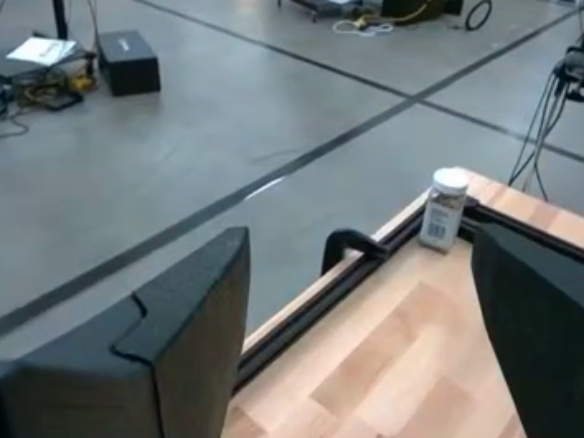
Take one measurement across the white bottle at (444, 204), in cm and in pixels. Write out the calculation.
Physical size: about 11.0 cm
Edge pixels: (435, 247), (452, 170)
Size in the image = sqrt((452 - 435)^2 + (247 - 170)^2) = 79 px
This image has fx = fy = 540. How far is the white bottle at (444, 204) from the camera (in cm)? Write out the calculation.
Depth = focal length * physical size / size in the image = 540 * 11.0 / 79 = 75.2 cm
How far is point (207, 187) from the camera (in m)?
2.371
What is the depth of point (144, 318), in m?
0.068
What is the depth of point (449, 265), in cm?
70.5
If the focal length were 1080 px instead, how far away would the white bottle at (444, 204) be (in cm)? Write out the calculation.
Depth = focal length * physical size / size in the image = 1080 * 11.0 / 79 = 150.4 cm
